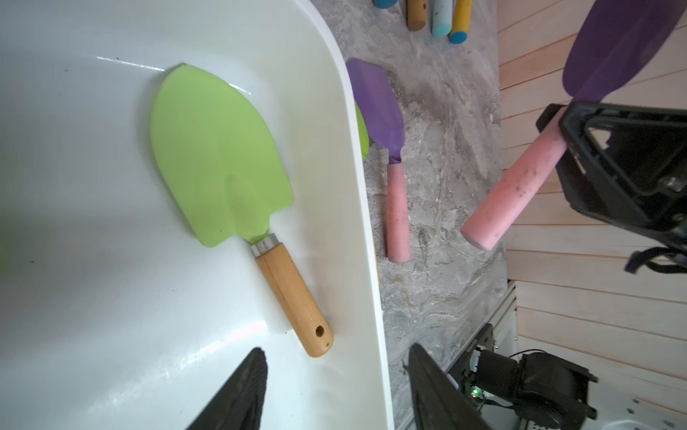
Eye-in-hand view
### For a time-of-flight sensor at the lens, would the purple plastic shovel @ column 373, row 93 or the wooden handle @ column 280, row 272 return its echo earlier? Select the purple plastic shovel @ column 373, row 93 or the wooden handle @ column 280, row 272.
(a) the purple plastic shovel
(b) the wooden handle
(b) the wooden handle

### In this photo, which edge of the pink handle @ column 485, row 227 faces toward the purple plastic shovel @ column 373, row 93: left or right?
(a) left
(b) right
(a) left

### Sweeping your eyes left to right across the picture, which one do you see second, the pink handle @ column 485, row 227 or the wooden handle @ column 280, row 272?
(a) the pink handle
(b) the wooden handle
(a) the pink handle

